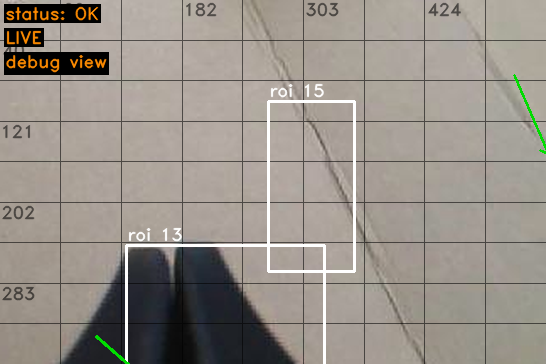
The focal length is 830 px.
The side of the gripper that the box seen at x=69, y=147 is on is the left.
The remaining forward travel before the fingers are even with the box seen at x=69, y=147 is 9.5 inches.
